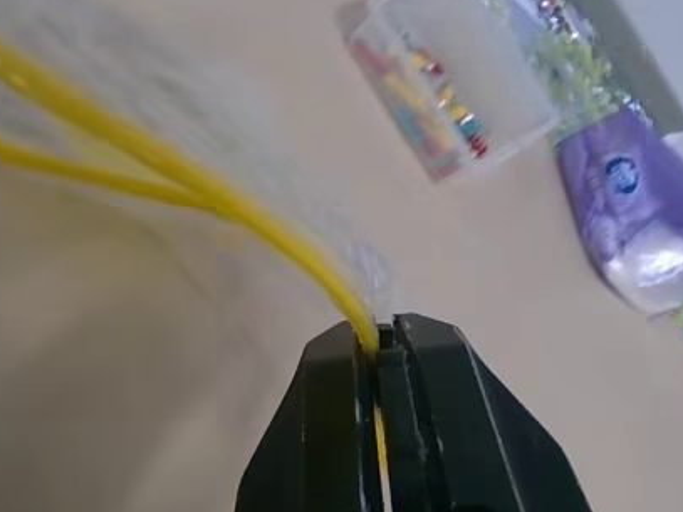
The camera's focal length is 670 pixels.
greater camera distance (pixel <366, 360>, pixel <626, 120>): Pixel <626, 120>
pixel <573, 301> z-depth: 36.4 centimetres
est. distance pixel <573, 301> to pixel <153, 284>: 27.6 centimetres
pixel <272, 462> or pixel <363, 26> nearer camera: Pixel <272, 462>
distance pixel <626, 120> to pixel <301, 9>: 23.5 centimetres
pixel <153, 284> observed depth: 14.5 centimetres
